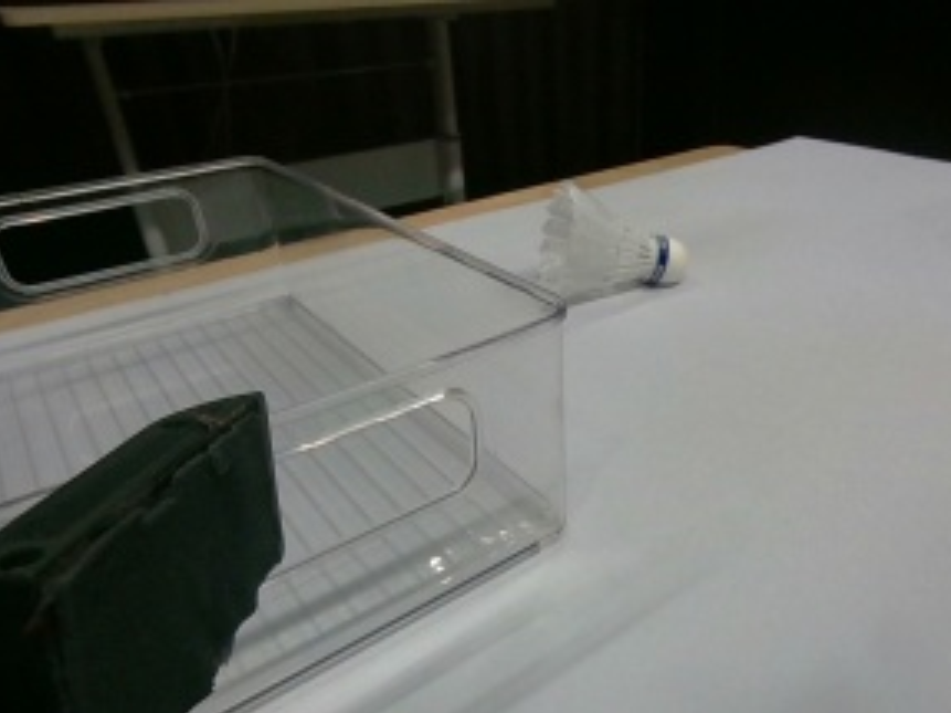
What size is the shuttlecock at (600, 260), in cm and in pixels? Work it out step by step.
True size ≈ 7.0 cm
Edges: (543, 229), (651, 288)
Size in pixels = √((651 − 543)² + (288 − 229)²) = 123 px
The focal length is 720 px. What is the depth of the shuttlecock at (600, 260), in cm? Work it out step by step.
Distance from the camera = focal length × true size / size in pixels = 720 × 7.0 / 123 = 41.0 cm
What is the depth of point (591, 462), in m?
0.266
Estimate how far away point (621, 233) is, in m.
0.381
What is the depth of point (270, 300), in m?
0.399
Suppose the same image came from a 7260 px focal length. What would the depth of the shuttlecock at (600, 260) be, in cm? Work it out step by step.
Distance from the camera = focal length × true size / size in pixels = 7260 × 7.0 / 123 = 413.2 cm
